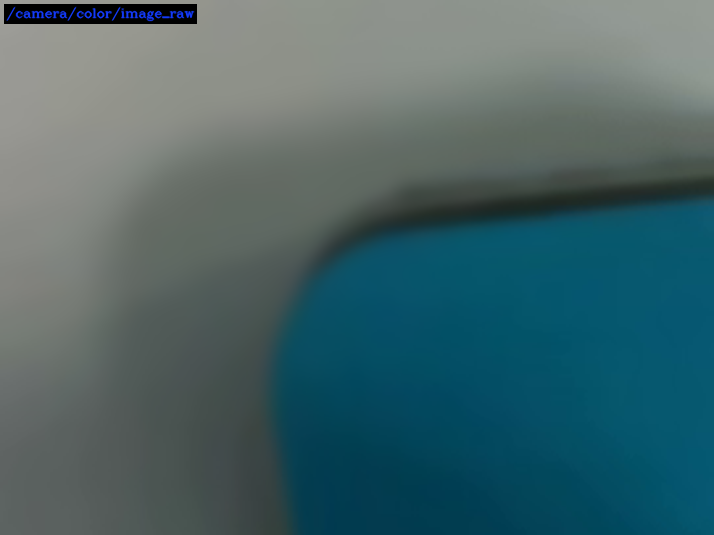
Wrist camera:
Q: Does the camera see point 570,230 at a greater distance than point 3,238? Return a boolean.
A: False
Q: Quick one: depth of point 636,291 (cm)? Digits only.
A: 9.7
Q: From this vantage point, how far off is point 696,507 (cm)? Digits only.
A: 9.9
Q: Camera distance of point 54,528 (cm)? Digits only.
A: 12.4
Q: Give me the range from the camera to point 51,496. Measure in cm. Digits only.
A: 12.4
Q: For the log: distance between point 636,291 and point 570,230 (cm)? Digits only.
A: 0.6
